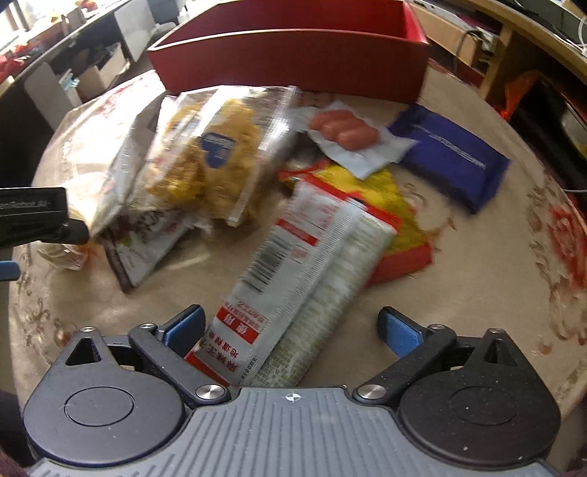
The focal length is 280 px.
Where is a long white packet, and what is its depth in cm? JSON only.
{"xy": [294, 279], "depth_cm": 13.4}
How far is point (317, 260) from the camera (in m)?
0.134
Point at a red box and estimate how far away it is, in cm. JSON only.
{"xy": [290, 59], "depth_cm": 19.8}
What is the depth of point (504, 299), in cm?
13.7
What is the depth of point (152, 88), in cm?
27.5
